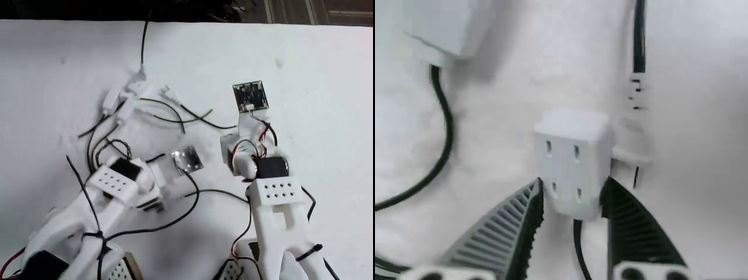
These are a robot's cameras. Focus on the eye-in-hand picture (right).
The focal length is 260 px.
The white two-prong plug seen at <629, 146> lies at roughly 12.0cm from the camera.
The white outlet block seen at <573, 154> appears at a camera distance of 11.1cm.
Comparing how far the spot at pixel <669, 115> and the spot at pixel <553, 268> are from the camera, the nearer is the spot at pixel <669, 115>.
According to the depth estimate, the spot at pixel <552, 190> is 12.2cm from the camera.
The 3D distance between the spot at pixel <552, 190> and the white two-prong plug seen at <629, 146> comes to 4.1cm.
